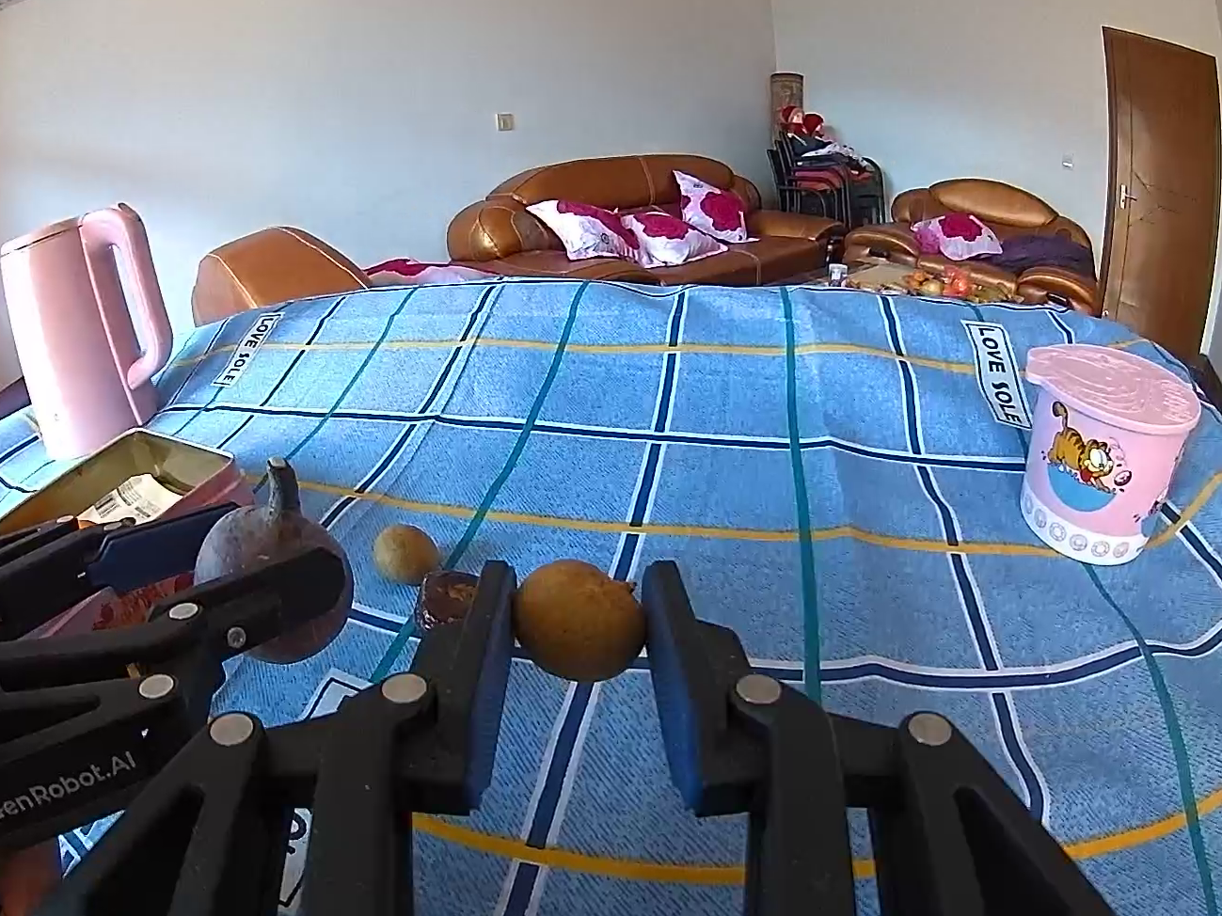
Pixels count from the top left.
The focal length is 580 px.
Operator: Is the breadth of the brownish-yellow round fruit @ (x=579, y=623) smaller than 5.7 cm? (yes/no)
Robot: Yes
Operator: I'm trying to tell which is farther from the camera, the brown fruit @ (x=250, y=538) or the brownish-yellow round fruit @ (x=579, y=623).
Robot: The brown fruit
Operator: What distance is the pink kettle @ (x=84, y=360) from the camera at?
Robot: 37.7 cm
